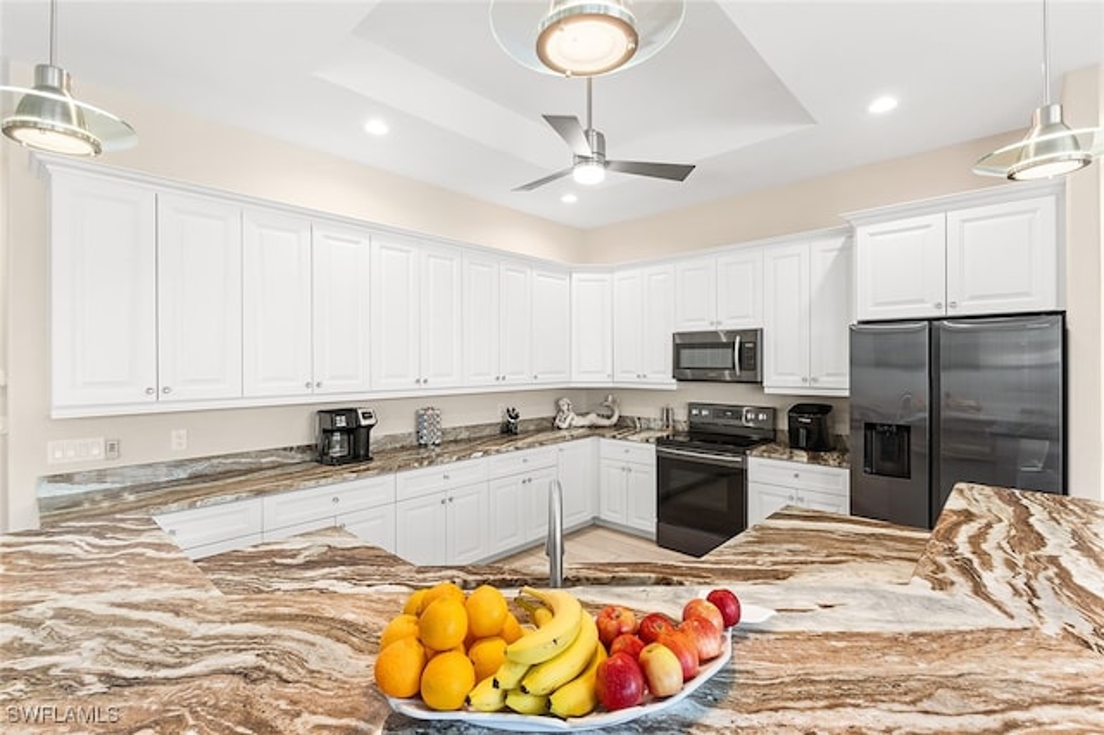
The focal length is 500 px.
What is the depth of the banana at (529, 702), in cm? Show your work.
Opposite edges: (505, 698), (548, 708)
True size: about 6.7 cm
Apparent size = sqrt((548 - 505)^2 + (708 - 698)^2) = 44 px
Distance = focal length * true size / apparent size = 500 * 6.7 / 44 = 76.1 cm
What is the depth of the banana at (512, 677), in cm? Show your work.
Opposite edges: (518, 663), (501, 689)
True size: about 4.7 cm
Apparent size = sqrt((518 - 501)^2 + (689 - 663)^2) = 31 px
Distance = focal length * true size / apparent size = 500 * 4.7 / 31 = 75.8 cm
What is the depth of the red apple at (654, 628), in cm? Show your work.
Opposite edges: (638, 627), (674, 627)
True size: about 6.4 cm
Apparent size = 674 - 638 = 36 px
Distance = focal length * true size / apparent size = 500 * 6.4 / 36 = 88.9 cm
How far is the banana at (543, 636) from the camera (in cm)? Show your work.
Opposite edges: (531, 587), (531, 665)
True size: about 11.6 cm
Apparent size = 665 - 587 = 78 px
Distance = focal length * true size / apparent size = 500 * 11.6 / 78 = 74.4 cm
